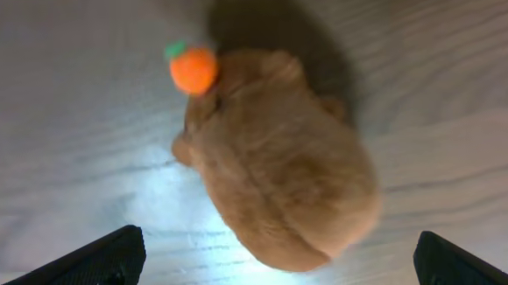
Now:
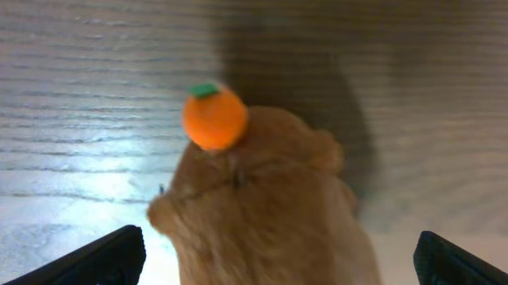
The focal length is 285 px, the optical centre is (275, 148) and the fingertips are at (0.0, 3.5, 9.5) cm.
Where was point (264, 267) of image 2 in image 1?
[251, 157]
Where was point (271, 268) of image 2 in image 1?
[256, 156]
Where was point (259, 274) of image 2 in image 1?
[248, 162]
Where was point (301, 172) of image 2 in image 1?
[266, 87]
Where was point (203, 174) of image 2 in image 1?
[199, 111]
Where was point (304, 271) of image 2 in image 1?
[280, 152]
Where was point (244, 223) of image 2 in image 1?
[231, 133]
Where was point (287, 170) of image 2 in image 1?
[255, 88]
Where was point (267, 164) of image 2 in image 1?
[239, 88]
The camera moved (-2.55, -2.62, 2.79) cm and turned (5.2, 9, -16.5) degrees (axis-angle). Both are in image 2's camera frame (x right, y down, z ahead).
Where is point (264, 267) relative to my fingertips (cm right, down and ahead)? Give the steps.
In image 1: (251, 157)
Lens distortion: small
With the camera's turn undone = (251, 157) rotated by (-5.2, -9, 16.5) degrees = (200, 169)
Parallax in y = 169 − 267 = -98 px
Pixels from centre = 169 − 148 = 21 px
Depth = (focal length × move down − pixels from centre × move ahead) ÷ parallax = (285 × (-2.62) − 21 × 2.79) ÷ (-98) = (-746.7 − 58.59) ÷ (-98) = -805.29 ÷ (-98) = 8.2 cm
Right of the camera = (x − centre x) × depth ÷ focal length = (264 − 275) × 8.2 ÷ 285 = -0.3 cm
Down from the camera = (y − centre y) × depth ÷ focal length = (267 − 148) × 8.2 ÷ 285 = 3.4 cm
From the fingertips = (right, down, depth) − fingertips = (-0.3, 3.4, 8.2) − (0.0, 3.5, 9.5) = (-0.3, -0.1, -1.3) cm
Would the fingertips close on that exact spot? yes
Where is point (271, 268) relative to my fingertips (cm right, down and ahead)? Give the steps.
In image 1: (256, 156)
Lens distortion: small
With the camera's turn undone = (256, 156) rotated by (-5.2, -9, 16.5) degrees = (205, 170)
Parallax in y = 170 − 268 = -98 px
Pixels from centre = 170 − 148 = 22 px
Depth = (focal length × move down − pixels from centre × move ahead) ÷ parallax = (285 × (-2.62) − 22 × 2.79) ÷ (-98) = (-746.7 − 61.38) ÷ (-98) = -808.08 ÷ (-98) = 8.2 cm
Right of the camera = (x − centre x) × depth ÷ focal length = (271 − 275) × 8.2 ÷ 285 = -0.1 cm
Down from the camera = (y − centre y) × depth ÷ focal length = (268 − 148) × 8.2 ÷ 285 = 3.5 cm
From the fingertips = (right, down, depth) − fingertips = (-0.1, 3.5, 8.2) − (0.0, 3.5, 9.5) = (-0.1, 0.0, -1.3) cm
Would the fingertips close on that exact spot? yes
